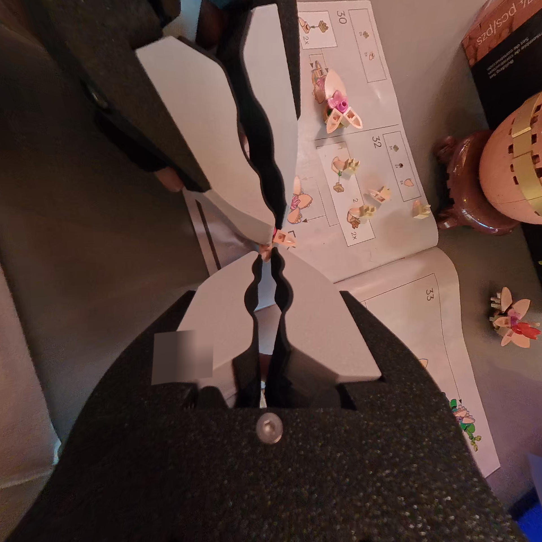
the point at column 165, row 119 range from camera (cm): 7
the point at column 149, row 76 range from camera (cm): 6
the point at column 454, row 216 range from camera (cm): 17
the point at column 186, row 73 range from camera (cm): 7
